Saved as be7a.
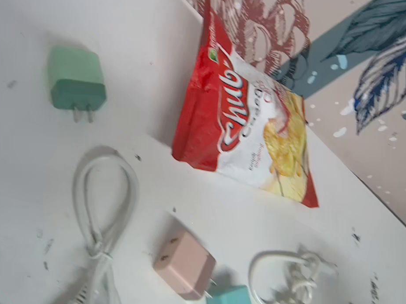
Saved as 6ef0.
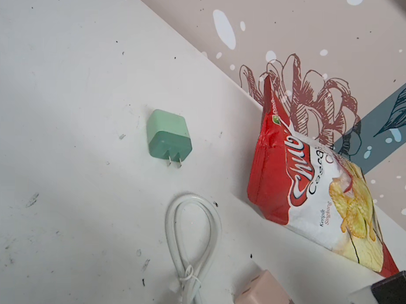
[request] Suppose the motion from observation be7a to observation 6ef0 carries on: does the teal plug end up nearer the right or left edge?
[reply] right
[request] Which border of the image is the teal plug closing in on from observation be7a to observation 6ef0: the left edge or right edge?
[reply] right edge
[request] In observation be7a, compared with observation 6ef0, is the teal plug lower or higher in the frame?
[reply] higher
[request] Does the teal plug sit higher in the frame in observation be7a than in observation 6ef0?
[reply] yes
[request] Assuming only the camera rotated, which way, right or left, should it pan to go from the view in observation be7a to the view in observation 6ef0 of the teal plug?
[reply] left
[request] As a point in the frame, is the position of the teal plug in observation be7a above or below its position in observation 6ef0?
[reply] above
